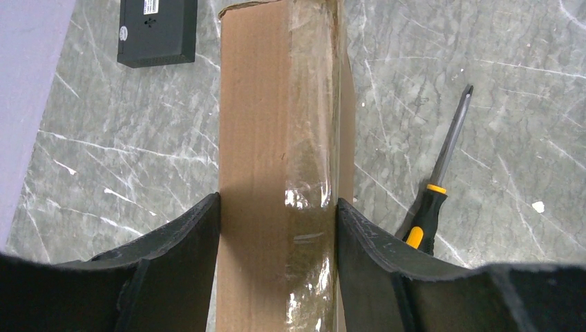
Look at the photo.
**If this photo were flipped left to right, would the yellow-and-black screwdriver at (420, 236) appear to the left or right of the white label at (123, 28)?**
left

**Going sideways from the left border of the picture to the yellow-and-black screwdriver at (420, 236), would the path cross the white label at (123, 28)'s horizontal position?**
yes

**In a y-up frame laid over the photo, is the y component of the offset vector from the yellow-and-black screwdriver at (420, 236) toward the white label at (123, 28) negative or positive?**
positive

